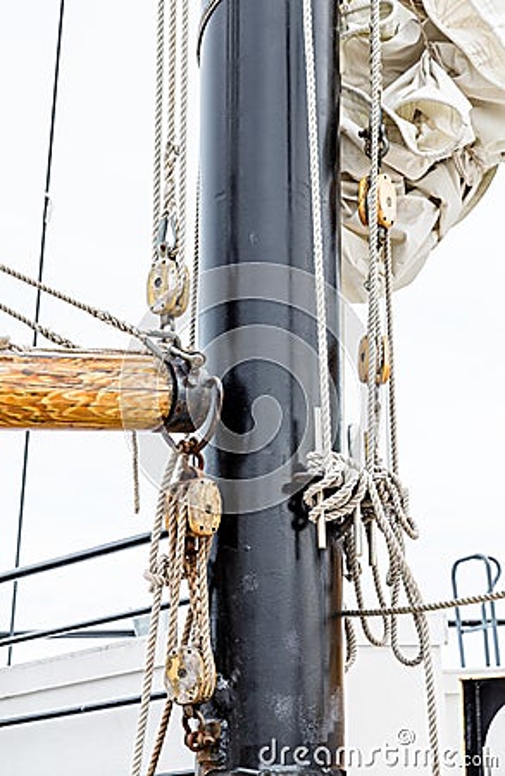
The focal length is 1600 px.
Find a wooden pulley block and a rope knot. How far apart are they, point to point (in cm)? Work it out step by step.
Wooden pulley block: pixel (185, 675), depth: about 420.2 cm
Rope knot: pixel (335, 487), depth: about 438.8 cm
Offset in the image plane: about 62.7 cm
Depth offset = 438.8 - 420.2 = 18.6 cm
Total distance = sqrt(offset in the image plane^2 + depth offset^2) = sqrt(62.7^2 + 18.6^2) = 65.4 cm
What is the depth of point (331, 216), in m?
4.712
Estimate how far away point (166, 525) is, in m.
4.300
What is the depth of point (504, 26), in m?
5.918
